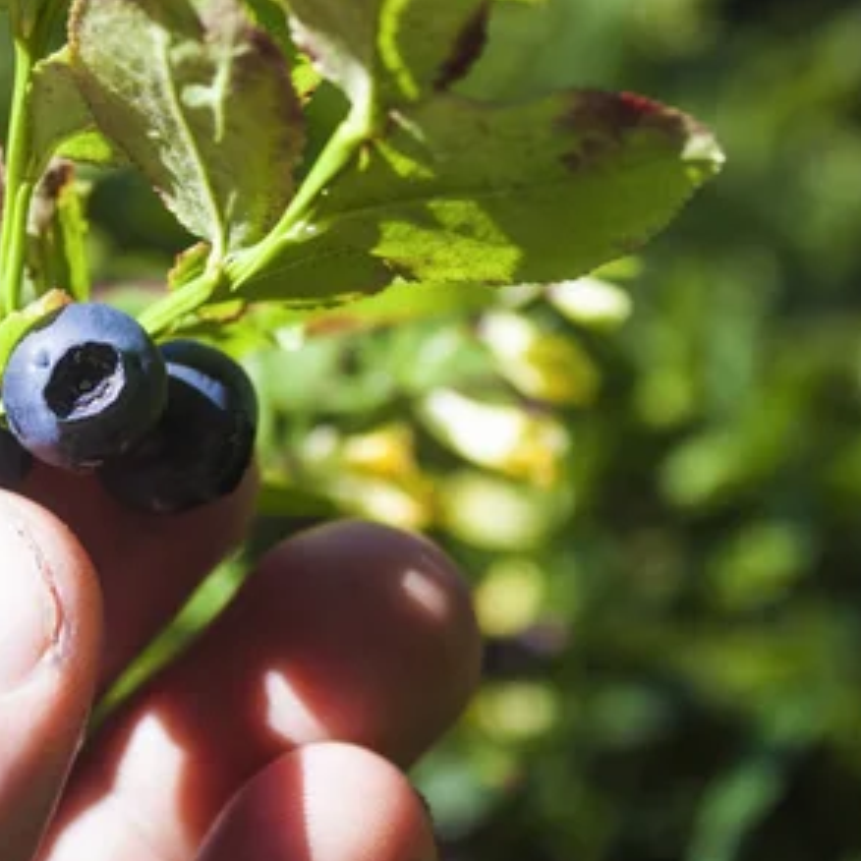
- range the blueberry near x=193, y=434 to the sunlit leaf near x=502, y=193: 2.5 centimetres
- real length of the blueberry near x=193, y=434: 1.0 centimetres
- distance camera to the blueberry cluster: 14.4 centimetres
